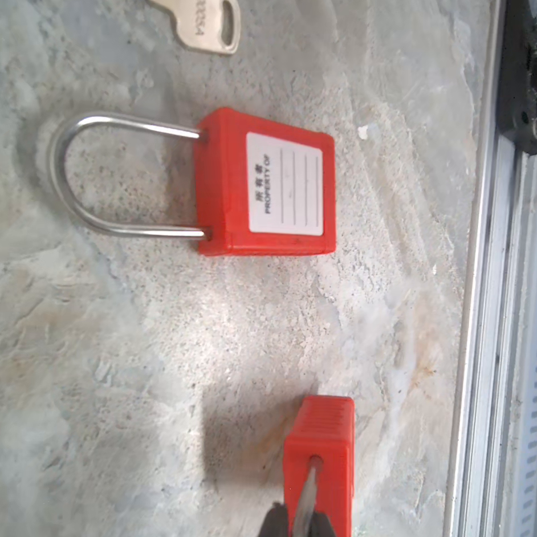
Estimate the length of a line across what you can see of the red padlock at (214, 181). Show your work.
Actual size ≈ 8.5 cm
Edges: (51, 181), (334, 181)
Size in the image = 334 − 51 = 283 px
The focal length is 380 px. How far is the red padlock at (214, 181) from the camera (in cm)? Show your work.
Distance = focal length × actual size / size in the image = 380 × 8.5 / 283 = 11.4 cm
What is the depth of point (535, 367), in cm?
29.7
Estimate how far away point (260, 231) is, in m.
0.118
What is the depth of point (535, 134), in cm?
25.4
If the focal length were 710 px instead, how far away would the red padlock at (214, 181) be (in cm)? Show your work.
Distance = focal length × actual size / size in the image = 710 × 8.5 / 283 = 21.3 cm
